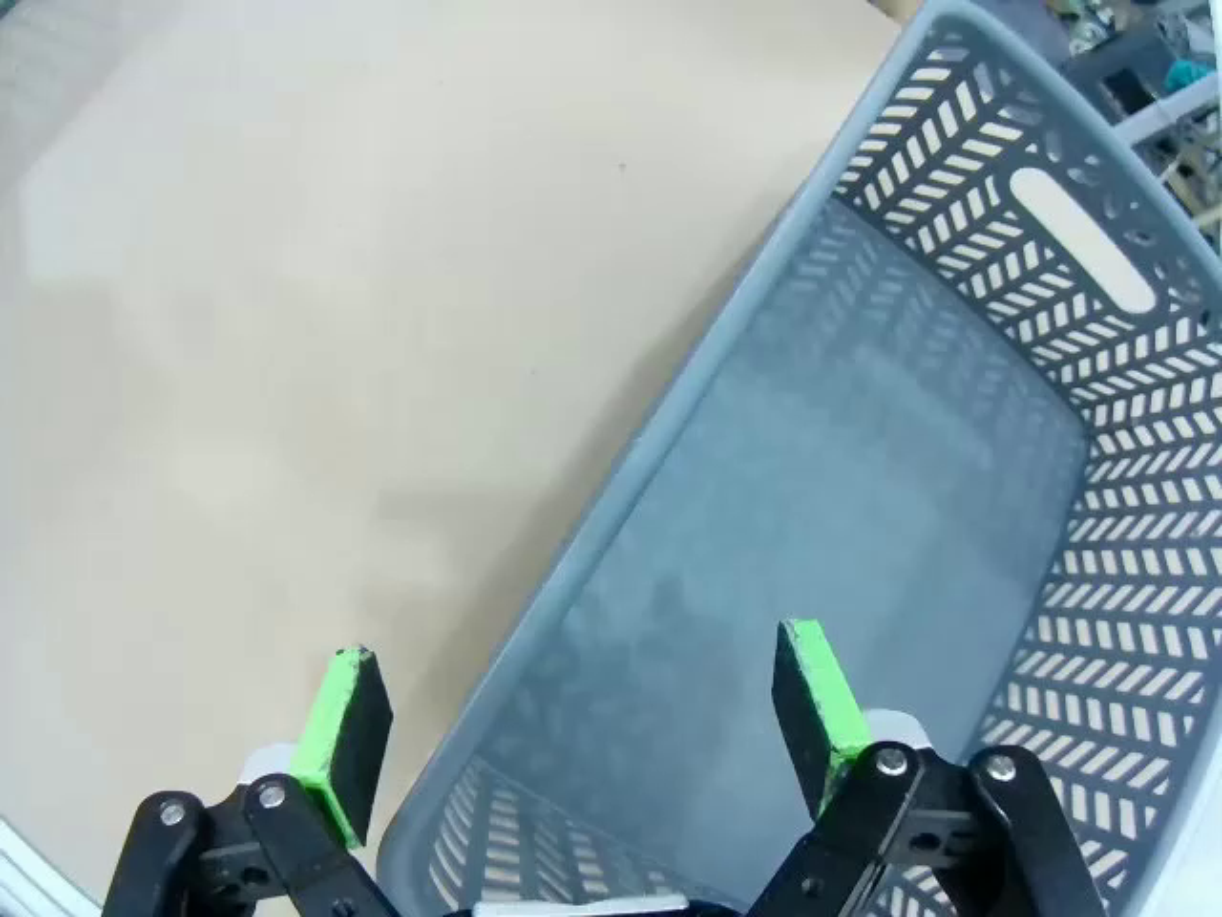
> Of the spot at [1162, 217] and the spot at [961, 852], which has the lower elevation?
It's the spot at [1162, 217].
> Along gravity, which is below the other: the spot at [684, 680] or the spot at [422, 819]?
The spot at [684, 680] is lower.
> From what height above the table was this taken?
The camera is at 25.1 centimetres.
